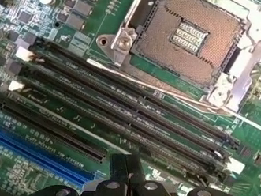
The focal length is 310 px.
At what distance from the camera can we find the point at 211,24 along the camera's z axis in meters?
0.20

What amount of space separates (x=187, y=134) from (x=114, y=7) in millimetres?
96

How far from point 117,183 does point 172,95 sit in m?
0.09

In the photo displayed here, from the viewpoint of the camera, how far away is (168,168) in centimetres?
21.2

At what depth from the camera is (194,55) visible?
0.666ft

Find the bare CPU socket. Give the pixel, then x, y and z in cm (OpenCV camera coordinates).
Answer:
[192, 36], at (3.9, -3.9, 20.2)

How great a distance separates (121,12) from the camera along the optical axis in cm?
19.9

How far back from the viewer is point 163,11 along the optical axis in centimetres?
19.8

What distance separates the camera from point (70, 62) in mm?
201

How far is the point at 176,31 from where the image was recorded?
0.659 feet

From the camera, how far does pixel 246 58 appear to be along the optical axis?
20.0cm

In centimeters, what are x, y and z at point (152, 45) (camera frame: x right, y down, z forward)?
(1.4, -3.4, 20.1)

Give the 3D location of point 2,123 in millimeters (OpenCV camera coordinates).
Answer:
(-88, 18, 207)

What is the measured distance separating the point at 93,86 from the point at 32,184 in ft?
0.27

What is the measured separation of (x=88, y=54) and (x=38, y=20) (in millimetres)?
40
